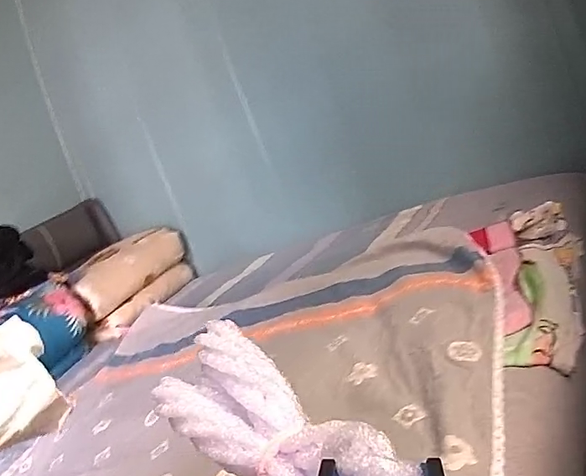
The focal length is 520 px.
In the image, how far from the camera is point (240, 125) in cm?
211.5

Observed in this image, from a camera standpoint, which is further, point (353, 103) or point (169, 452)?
point (353, 103)

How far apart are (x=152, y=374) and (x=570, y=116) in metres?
1.408

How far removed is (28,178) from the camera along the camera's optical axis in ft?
8.505

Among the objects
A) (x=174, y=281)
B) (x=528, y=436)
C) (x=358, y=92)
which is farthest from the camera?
(x=174, y=281)

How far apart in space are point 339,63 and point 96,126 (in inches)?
56.47

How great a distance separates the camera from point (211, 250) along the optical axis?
7.955ft

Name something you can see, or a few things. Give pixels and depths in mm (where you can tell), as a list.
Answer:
- paper (1, 404): 174 mm
- foam net (294, 437)

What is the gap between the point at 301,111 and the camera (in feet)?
6.385

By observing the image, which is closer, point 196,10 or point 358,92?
point 358,92

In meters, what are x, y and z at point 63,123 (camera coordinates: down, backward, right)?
(-0.706, -2.739, -1.334)

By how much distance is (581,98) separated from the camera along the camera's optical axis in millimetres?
1397

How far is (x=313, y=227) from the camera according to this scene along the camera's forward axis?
6.861 ft

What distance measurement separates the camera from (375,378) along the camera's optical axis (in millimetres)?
652

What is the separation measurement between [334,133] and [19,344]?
1.788 m

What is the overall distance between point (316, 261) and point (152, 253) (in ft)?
3.062

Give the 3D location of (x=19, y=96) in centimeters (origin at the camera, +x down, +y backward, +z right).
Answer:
(-87.9, -262.0, -159.2)

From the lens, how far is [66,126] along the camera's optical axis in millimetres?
2727
